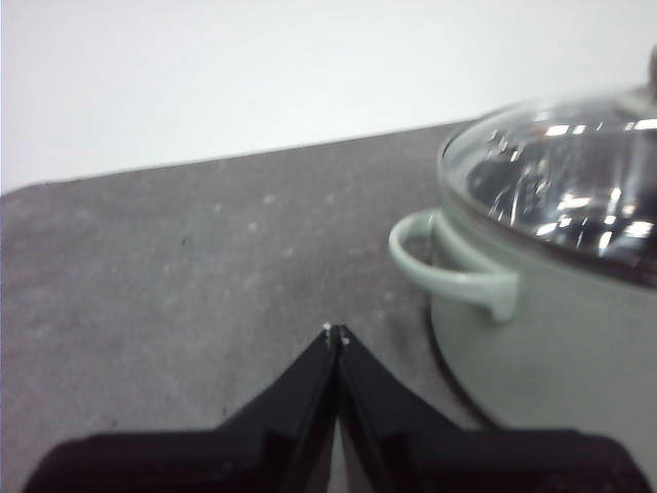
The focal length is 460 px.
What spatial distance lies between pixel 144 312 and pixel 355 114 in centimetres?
48.9

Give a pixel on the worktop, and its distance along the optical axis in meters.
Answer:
(184,276), 0.460 meters

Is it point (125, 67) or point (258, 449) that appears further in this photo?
point (125, 67)

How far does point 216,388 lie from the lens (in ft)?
1.08

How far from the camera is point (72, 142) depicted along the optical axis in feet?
2.37

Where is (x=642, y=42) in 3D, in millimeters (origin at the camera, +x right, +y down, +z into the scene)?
(509, -341, 775)

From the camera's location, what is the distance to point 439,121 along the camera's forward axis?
792 mm

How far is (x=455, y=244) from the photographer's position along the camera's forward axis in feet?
0.75

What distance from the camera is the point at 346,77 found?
0.73 metres

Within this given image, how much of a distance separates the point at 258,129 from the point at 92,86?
245 mm

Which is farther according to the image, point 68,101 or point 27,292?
point 68,101

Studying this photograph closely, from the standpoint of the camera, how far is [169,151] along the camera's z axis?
0.75m

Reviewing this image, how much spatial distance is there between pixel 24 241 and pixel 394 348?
49.0 centimetres

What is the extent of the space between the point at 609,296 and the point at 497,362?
0.233 ft

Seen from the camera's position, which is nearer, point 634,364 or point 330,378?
point 330,378

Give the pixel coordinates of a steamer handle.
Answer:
[451, 272]

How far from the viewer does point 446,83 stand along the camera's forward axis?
76.3 cm

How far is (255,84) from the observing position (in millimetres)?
720

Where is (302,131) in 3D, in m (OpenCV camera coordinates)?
(-0.056, -0.190, 0.766)
